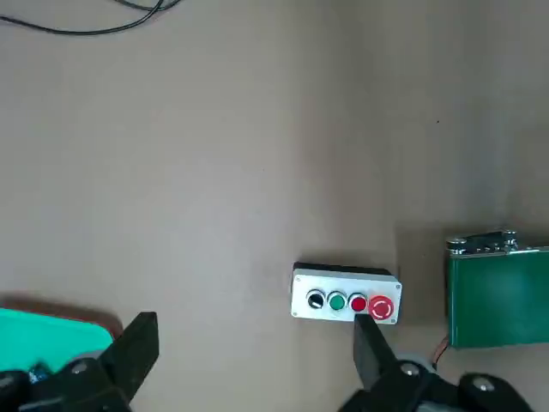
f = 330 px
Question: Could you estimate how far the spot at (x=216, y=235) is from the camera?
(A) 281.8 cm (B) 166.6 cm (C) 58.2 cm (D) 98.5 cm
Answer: C

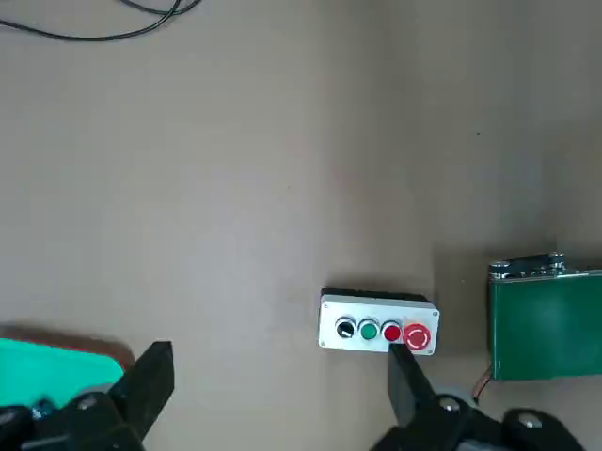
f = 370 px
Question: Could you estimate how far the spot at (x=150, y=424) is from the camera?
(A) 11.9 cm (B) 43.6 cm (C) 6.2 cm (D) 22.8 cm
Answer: A

